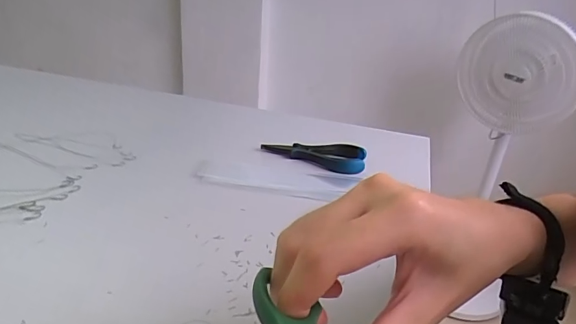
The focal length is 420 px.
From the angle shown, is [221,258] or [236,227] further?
[236,227]

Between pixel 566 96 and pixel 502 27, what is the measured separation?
10.01 inches

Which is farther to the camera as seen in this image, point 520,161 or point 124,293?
point 520,161

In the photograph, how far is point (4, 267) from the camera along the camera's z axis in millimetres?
306

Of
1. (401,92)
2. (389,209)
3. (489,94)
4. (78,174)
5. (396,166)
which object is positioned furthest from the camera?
(489,94)

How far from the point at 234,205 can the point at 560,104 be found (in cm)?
92.8

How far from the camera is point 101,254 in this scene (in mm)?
321

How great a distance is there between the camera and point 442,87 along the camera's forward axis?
1.07 metres

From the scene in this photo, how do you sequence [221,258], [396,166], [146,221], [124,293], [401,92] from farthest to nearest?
[401,92] → [396,166] → [146,221] → [221,258] → [124,293]

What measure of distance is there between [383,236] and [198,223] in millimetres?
232

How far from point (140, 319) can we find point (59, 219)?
5.50 inches

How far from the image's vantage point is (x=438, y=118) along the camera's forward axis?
3.717 feet

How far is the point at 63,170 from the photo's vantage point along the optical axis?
0.43 meters

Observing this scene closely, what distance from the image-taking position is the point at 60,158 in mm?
455

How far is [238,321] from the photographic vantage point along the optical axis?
274mm

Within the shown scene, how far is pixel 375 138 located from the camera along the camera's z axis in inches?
23.86

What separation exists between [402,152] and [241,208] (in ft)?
1.04

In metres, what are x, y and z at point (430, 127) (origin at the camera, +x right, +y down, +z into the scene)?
(0.400, -0.097, 1.142)

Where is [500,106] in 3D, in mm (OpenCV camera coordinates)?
(622, -162, 1176)

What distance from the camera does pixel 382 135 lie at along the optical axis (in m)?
0.60

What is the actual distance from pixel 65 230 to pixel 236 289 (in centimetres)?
15.4

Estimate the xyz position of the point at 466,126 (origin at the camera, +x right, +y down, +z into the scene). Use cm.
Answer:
(52.2, -10.5, 118.5)

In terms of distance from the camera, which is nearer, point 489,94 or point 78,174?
point 78,174
